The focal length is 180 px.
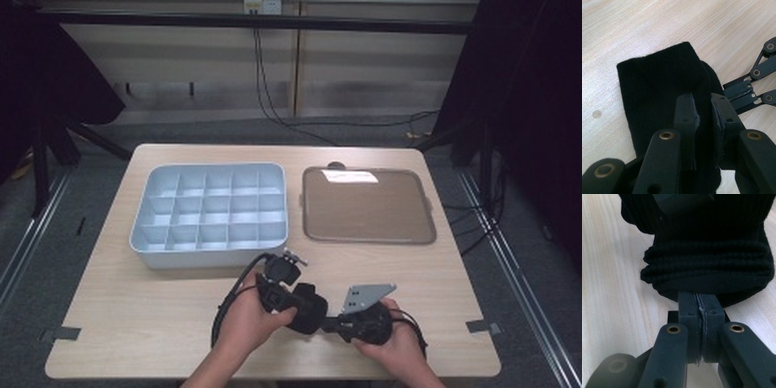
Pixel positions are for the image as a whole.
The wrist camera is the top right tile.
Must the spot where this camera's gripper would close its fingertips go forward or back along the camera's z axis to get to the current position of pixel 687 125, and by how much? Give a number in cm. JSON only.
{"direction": "back", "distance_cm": 3.8}

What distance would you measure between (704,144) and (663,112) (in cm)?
3.9

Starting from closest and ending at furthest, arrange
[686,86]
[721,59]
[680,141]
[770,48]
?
[680,141]
[686,86]
[770,48]
[721,59]

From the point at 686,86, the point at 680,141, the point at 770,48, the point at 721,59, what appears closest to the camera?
the point at 680,141

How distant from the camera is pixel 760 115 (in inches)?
7.40

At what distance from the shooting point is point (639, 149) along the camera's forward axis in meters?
0.128

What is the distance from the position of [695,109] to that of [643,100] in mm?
48

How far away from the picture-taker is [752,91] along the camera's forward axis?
14.3cm

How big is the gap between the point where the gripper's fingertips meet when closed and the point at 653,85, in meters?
0.035

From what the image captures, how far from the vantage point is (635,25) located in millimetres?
163

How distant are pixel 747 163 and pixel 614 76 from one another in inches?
4.89

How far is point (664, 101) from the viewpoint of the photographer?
11.7 centimetres

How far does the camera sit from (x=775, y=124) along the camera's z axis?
0.630ft

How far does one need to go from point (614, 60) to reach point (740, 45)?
136mm

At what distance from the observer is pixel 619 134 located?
0.464ft

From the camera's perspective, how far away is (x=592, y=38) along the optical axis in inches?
5.86

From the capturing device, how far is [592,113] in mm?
138

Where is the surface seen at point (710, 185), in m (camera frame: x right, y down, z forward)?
(0.016, 0.047, 0.092)

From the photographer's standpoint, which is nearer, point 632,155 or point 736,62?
point 632,155

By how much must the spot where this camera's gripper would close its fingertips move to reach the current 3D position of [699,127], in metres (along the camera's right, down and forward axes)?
(-0.002, 0.009, -0.020)

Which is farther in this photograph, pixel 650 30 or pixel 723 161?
pixel 650 30

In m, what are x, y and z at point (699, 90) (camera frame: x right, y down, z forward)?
(0.012, -0.004, 0.104)

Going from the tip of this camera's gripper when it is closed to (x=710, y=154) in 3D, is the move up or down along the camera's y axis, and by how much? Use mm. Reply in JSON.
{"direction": "down", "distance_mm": 23}

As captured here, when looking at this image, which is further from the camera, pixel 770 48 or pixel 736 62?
pixel 736 62

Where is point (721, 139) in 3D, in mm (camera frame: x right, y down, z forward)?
(19, 19, 78)

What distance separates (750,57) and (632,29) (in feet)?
0.431

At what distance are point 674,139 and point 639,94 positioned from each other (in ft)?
0.227
